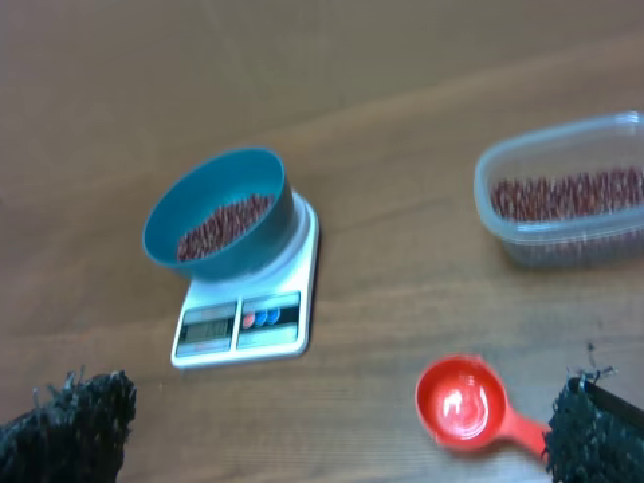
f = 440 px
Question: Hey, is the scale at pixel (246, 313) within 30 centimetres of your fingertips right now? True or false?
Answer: False

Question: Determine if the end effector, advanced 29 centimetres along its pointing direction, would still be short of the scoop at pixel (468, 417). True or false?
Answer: False

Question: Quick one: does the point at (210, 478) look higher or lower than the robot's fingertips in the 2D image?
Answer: Lower

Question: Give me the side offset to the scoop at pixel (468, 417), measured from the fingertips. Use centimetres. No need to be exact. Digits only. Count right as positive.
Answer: 9

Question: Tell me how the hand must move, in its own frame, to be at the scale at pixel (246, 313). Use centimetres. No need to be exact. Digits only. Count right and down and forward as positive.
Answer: [-11, 19, 31]

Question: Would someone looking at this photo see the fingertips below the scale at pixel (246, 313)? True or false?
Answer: True

